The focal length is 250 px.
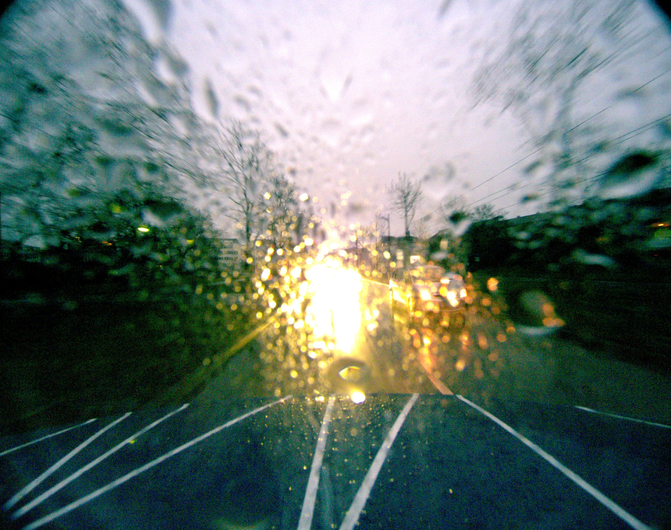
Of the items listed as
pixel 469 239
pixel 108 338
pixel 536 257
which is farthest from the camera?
pixel 469 239

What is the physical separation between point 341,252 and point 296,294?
2138 inches

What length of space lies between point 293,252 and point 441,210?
2270 centimetres

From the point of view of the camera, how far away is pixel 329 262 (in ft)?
57.7

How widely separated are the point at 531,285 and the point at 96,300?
26.7 metres

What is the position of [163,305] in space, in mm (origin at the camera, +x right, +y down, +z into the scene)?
(-7849, 1847, 11029)

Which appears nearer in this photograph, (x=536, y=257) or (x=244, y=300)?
(x=244, y=300)

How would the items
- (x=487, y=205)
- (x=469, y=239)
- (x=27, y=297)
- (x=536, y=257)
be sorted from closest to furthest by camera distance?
(x=27, y=297) → (x=536, y=257) → (x=487, y=205) → (x=469, y=239)

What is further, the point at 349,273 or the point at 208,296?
the point at 349,273

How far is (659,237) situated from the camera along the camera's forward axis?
1896 cm

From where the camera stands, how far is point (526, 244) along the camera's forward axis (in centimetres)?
3572

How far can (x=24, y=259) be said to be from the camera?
18.8 meters

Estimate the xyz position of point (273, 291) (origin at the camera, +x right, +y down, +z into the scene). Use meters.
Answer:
(-4.44, 1.90, 17.41)

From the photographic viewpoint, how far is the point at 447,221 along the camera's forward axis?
30.1 m

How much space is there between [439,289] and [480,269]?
42650mm

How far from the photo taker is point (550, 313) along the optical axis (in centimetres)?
728

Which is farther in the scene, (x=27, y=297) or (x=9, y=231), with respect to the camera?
(x=9, y=231)

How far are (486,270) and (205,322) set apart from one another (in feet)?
147

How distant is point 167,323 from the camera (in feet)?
23.2

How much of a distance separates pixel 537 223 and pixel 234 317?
221 feet

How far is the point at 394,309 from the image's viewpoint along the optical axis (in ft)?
31.2

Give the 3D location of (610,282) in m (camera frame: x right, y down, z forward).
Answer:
(22.19, 1.39, 19.98)

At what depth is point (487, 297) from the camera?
11427 mm
